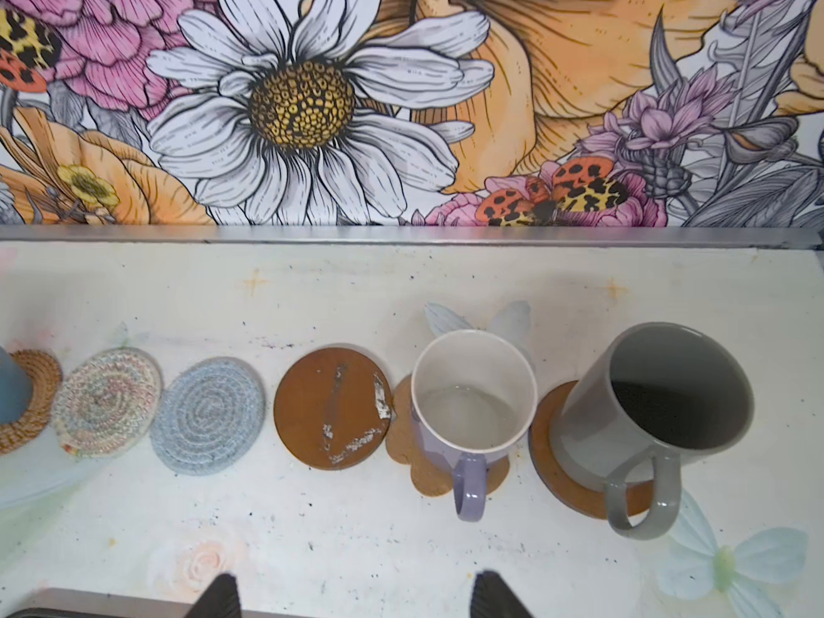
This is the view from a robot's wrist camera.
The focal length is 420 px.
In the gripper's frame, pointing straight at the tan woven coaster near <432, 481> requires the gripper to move down.
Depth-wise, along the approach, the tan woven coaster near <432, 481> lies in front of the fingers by 21.2 centimetres.
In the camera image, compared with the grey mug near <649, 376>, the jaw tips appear lower.
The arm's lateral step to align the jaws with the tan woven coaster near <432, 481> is 6.8 centimetres to the right.
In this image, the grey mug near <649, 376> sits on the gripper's right.
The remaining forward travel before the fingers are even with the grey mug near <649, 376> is 19.8 centimetres.
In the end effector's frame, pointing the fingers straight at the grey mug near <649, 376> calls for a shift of 21.3 centimetres to the right and 6.0 centimetres down.
